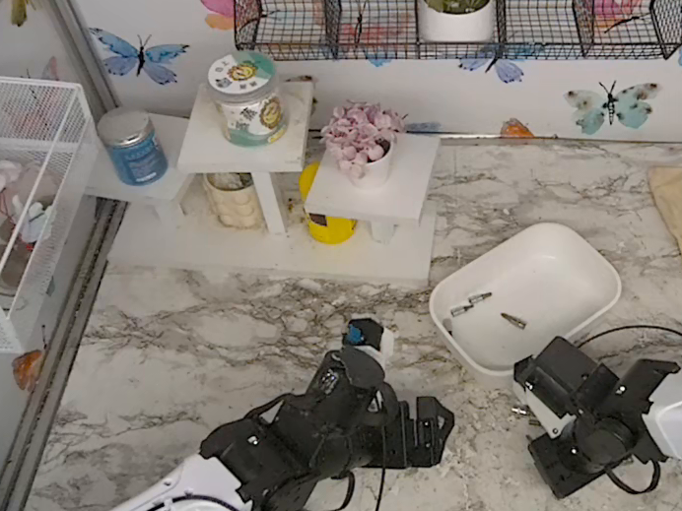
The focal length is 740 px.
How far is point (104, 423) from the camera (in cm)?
93.0
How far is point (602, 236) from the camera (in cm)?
112.0
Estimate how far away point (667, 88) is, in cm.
118.5
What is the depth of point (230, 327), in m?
1.02
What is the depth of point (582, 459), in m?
0.75
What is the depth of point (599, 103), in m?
1.22
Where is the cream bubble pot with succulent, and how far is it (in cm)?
(233, 193), 104.7 cm
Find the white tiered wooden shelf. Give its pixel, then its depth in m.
(282, 210), 1.070 m
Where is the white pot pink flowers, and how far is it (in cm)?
(361, 136), 88.6 cm
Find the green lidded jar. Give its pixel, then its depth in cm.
(251, 110), 86.6 cm
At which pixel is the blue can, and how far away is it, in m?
(137, 157), 0.922 m
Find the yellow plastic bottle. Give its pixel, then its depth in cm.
(328, 230), 105.5 cm
